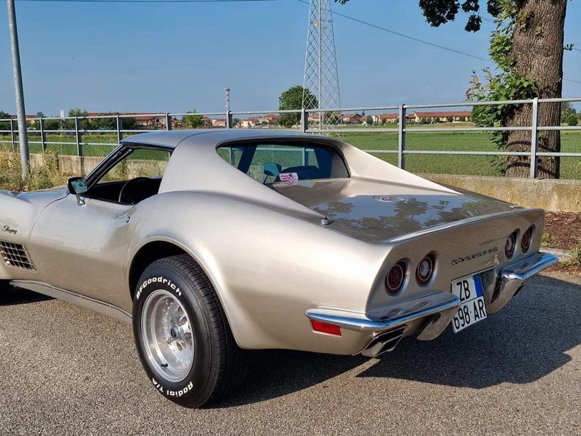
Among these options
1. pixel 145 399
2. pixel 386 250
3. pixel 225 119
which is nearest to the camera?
pixel 386 250

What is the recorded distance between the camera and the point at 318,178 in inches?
157

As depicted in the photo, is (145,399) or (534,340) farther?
(534,340)

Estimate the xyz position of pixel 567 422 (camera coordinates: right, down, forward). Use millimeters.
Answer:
(1237, 912, 2806)

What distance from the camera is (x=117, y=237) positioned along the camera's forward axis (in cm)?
342

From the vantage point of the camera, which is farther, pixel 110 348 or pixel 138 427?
pixel 110 348

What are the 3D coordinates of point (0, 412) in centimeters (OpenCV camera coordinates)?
(-135, 91, 301)

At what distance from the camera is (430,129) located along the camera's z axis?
9.89m

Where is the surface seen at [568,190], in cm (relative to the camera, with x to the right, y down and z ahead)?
(344, -34, 779)

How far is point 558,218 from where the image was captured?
759 centimetres

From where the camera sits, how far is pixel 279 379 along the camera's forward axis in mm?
3366

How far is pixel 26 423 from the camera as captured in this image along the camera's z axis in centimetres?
291

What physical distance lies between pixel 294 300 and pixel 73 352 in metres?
1.77

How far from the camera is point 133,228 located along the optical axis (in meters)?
3.33

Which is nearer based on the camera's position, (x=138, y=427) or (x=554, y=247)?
(x=138, y=427)

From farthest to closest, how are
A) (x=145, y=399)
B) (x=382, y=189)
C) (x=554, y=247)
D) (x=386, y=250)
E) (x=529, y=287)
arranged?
(x=554, y=247), (x=529, y=287), (x=382, y=189), (x=145, y=399), (x=386, y=250)

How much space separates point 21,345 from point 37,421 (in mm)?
1110

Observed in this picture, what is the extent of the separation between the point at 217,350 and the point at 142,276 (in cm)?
59

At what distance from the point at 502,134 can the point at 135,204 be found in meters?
7.41

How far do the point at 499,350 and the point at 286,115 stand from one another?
9.34m

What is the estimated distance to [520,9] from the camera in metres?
8.87

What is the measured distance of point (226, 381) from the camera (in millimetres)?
2897

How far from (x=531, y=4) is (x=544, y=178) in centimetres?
240
